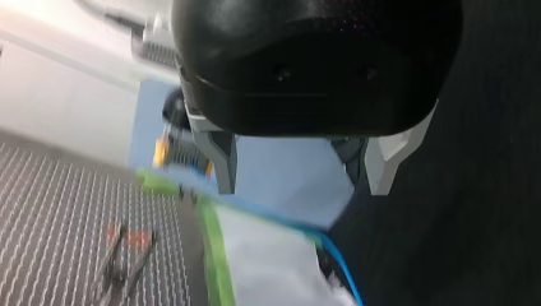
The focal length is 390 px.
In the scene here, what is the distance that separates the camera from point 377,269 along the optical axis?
0.782 meters

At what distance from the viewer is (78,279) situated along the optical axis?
455 mm

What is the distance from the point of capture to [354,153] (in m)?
1.240

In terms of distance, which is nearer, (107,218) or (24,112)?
(107,218)

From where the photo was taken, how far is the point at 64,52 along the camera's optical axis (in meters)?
1.037

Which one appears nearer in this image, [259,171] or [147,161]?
[147,161]

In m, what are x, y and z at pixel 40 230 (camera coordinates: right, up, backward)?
(-0.298, -0.083, -0.493)

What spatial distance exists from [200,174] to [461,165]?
19.86 inches

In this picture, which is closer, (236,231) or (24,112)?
(236,231)

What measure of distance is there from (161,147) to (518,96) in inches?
23.74

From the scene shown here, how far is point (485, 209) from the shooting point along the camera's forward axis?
669 millimetres

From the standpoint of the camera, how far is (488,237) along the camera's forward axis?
658 millimetres

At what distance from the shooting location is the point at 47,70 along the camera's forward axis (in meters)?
1.039

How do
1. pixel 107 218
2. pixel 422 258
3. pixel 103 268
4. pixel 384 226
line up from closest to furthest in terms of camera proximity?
pixel 103 268, pixel 107 218, pixel 422 258, pixel 384 226

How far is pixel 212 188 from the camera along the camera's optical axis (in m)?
0.863

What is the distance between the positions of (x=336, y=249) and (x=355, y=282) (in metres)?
0.094

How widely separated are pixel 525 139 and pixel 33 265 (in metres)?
0.738

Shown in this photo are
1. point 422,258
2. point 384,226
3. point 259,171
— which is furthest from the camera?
point 259,171

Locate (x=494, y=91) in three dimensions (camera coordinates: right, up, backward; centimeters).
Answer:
(39.1, 13.2, -69.3)

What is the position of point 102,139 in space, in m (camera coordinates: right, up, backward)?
(-0.514, 0.076, -1.162)

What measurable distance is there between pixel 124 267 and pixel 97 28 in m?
0.781

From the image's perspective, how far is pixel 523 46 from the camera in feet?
2.200

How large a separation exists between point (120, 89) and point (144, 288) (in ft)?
2.573
